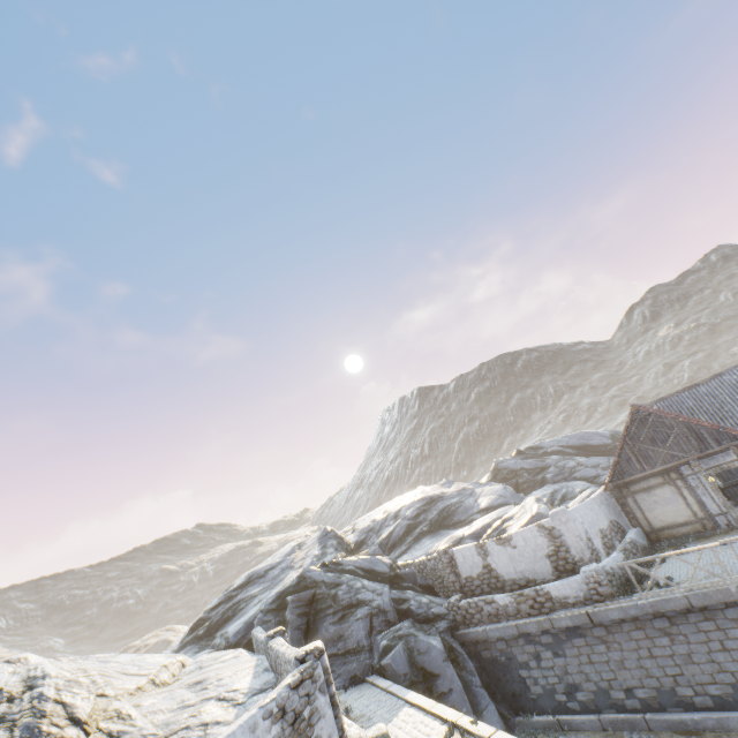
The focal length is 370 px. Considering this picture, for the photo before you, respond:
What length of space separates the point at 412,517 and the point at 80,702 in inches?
856

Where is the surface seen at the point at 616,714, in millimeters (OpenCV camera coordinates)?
(8243, 11509, 12297)

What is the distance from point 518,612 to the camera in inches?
594

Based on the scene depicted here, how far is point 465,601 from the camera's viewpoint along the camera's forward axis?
655 inches

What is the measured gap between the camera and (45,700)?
1072 cm

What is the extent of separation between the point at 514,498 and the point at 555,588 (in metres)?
15.7

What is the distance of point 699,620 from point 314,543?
20.6 metres

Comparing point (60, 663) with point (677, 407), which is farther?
point (677, 407)

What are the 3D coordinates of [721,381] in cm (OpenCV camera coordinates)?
(1984, 68, 2078)

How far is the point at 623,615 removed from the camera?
1260 cm

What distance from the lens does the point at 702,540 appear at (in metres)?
15.6

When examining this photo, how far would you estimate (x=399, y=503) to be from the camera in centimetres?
3331

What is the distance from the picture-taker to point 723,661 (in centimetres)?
1096

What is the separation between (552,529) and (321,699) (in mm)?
11318

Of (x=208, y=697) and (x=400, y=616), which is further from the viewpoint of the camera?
(x=400, y=616)

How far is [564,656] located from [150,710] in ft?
47.0

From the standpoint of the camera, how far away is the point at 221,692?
472 inches

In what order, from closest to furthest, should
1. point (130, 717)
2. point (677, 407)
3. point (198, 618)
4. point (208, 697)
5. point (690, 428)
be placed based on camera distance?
point (130, 717)
point (208, 697)
point (690, 428)
point (677, 407)
point (198, 618)

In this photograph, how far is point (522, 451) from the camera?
38875 millimetres

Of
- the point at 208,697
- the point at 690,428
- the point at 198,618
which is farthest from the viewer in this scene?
the point at 198,618

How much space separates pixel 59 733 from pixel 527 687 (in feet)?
49.9

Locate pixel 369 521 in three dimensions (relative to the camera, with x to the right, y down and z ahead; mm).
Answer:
(50, 13159, 31781)
